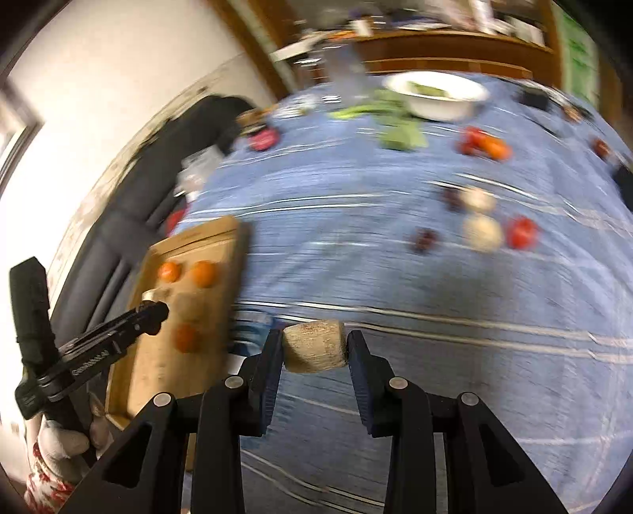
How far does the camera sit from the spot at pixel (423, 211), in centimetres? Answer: 22.4
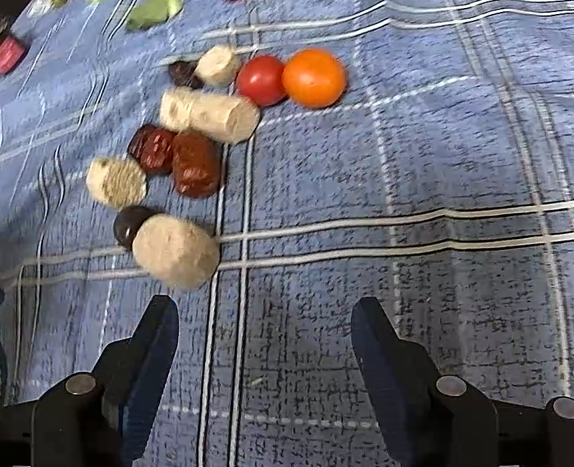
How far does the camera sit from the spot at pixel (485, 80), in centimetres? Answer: 17.1
